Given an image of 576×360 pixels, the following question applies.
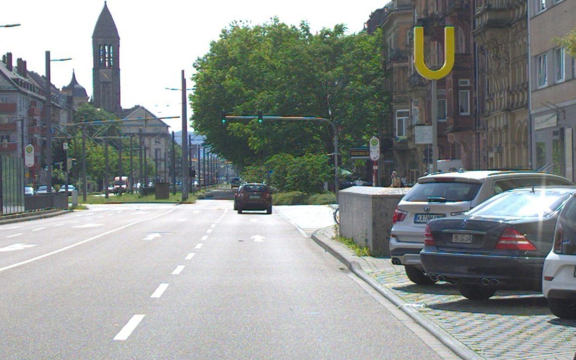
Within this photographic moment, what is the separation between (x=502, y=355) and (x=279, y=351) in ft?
6.51

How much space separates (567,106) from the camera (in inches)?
2849

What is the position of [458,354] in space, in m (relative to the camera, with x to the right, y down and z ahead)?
(1.50, 1.53, 14.43)

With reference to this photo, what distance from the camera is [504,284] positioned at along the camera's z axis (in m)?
19.3

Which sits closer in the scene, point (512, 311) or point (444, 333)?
point (444, 333)

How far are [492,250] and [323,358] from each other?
562 cm

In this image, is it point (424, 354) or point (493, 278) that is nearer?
point (424, 354)

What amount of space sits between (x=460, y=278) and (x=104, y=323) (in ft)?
15.6

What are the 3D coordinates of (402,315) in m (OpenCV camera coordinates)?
(1.31, 1.54, 18.75)

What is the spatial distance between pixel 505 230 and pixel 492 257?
1.18ft

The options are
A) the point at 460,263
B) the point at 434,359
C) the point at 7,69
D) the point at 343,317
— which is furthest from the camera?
the point at 7,69

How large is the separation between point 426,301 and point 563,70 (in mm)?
55287

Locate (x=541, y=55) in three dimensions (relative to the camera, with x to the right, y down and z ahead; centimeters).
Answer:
(1213, -593, 7854)

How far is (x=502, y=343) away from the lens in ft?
49.4

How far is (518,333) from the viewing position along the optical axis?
1606 cm

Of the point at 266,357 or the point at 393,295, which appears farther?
the point at 393,295

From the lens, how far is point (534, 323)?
17.4m

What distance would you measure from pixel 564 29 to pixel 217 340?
59331 mm

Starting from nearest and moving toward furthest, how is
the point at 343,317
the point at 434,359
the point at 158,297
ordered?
1. the point at 434,359
2. the point at 343,317
3. the point at 158,297

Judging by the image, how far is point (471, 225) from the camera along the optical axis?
19.6 metres

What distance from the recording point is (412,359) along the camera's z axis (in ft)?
45.6

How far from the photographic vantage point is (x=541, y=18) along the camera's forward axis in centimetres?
7849

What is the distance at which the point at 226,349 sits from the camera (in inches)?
574
